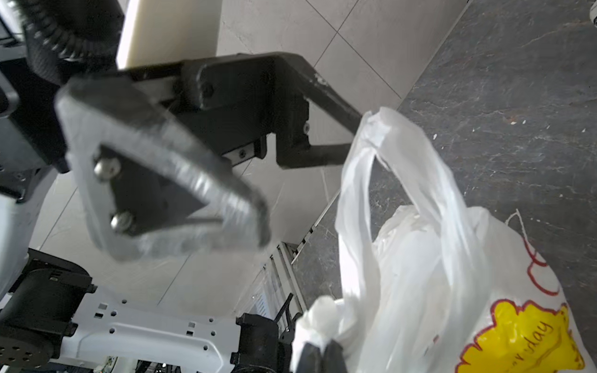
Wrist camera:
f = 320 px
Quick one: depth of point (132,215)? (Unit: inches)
4.7

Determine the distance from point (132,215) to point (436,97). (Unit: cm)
57.1

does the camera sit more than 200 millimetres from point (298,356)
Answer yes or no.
no

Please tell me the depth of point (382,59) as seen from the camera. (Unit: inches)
26.8

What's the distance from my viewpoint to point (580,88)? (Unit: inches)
14.0

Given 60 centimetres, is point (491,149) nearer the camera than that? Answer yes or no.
yes

